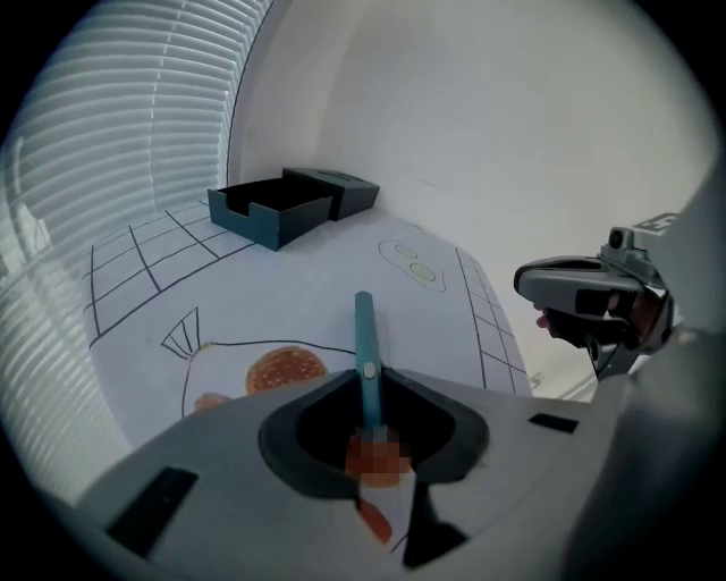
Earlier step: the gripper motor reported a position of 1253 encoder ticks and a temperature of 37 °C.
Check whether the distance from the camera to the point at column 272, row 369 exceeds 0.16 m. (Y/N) N
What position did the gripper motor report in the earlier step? 1253 encoder ticks
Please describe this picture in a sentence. A wrist camera looks past a gripper and a teal stick-like object at a white surface with line drawings and a dark open box, with blinds on the left and another gripper on the right.
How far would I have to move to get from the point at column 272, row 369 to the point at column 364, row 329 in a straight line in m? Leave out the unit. 0.069
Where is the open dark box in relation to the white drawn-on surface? The open dark box is on the far end of the white drawn-on surface.
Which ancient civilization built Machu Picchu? The Inca
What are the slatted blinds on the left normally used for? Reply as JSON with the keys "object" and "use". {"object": "slatted blinds", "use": "covering a window to control light and privacy"}
